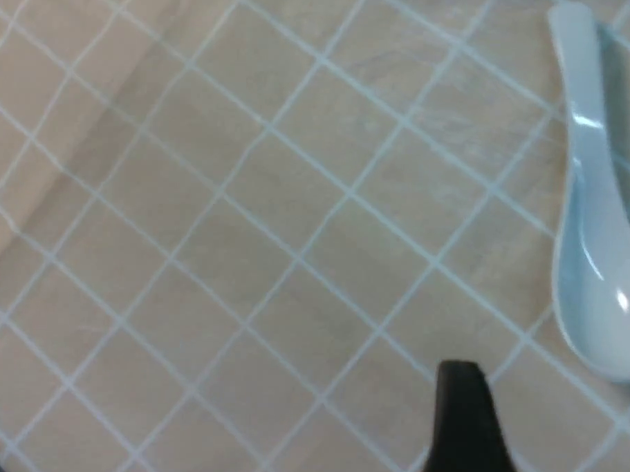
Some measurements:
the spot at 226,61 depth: 30.2 centimeters
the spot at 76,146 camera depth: 32.0 centimeters
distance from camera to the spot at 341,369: 27.6 centimeters
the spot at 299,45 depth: 29.3 centimeters
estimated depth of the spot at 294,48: 29.4 centimeters
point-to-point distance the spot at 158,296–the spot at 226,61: 11.5 centimeters
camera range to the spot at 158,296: 30.2 centimeters
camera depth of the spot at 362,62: 28.4 centimeters
